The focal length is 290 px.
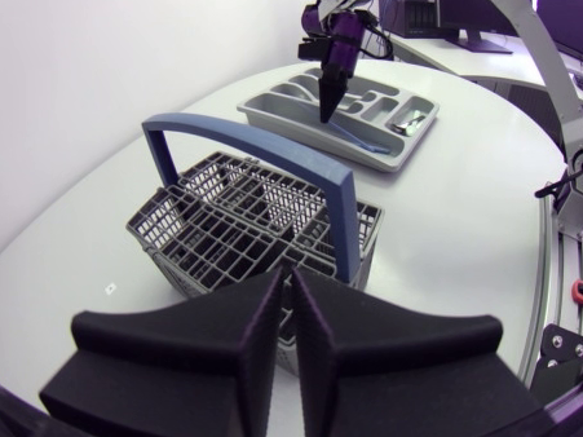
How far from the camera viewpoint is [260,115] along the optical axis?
1.792 feet

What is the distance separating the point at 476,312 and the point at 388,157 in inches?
12.14

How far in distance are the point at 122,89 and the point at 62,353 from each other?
605mm

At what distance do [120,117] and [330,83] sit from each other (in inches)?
20.88

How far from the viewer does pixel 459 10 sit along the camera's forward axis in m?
0.854

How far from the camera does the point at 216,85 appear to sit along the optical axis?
0.834 metres

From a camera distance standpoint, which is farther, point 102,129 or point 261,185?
point 102,129

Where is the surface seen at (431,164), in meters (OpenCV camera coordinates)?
(0.245, -0.091, 0.467)

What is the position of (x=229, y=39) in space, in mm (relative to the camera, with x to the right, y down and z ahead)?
(-196, -563, 787)

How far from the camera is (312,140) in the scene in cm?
51.7

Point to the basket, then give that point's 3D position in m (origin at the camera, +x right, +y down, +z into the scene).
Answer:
(233,226), at (-0.051, 0.008, 0.254)

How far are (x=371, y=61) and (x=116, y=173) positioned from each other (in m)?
0.862

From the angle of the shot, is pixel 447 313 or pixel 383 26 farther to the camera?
pixel 383 26

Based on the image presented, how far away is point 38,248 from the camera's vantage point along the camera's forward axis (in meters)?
0.428

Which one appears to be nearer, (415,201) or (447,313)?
(447,313)

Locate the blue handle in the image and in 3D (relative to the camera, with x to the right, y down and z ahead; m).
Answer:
[259,148], at (-0.019, -0.041, 0.165)

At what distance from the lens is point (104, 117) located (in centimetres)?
58.0

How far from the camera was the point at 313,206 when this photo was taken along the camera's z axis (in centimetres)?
28.2

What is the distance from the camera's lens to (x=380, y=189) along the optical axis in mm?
440
